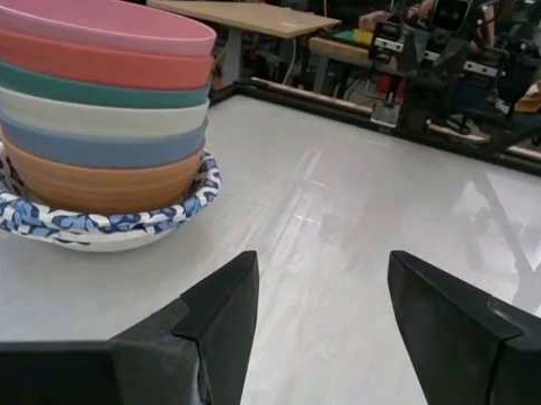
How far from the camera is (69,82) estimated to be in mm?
227

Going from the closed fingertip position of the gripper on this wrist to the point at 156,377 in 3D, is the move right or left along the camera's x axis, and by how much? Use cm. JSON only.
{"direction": "left", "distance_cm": 3.0}

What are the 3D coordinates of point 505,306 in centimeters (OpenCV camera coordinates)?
(4.6, 2.0, 6.8)

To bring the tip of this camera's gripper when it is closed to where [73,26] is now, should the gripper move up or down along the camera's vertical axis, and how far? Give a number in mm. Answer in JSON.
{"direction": "up", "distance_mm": 118}

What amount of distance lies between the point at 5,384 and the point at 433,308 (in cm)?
7.3

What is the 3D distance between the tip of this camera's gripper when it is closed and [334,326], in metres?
0.20

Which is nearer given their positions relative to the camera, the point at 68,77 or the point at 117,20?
the point at 68,77

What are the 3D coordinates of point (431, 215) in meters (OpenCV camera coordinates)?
(0.212, 0.017, 0.469)

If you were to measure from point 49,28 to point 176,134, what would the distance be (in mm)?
94

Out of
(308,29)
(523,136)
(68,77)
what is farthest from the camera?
(308,29)

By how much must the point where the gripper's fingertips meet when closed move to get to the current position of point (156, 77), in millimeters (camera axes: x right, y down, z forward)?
(-90, -101, 131)

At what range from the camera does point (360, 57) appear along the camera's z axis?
5.572 ft

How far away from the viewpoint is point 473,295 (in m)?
0.07

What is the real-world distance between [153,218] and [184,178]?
0.05m

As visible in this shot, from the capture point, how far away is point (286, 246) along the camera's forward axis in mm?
365

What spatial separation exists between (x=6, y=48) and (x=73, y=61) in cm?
4.0

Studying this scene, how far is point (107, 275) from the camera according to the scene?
0.29m

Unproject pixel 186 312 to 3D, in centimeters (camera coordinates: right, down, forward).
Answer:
(-1.6, 2.1, 7.0)

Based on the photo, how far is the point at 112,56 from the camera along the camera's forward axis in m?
0.22

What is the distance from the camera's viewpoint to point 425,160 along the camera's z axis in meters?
0.65

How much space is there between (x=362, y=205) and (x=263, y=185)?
0.13m

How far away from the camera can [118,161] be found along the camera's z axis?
0.826 feet

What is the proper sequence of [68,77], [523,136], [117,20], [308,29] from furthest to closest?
[308,29] → [523,136] → [117,20] → [68,77]

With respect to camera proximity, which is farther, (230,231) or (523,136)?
(523,136)

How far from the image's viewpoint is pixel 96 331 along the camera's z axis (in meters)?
0.25

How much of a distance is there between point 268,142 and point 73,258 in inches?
14.32

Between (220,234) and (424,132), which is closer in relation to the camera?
(220,234)
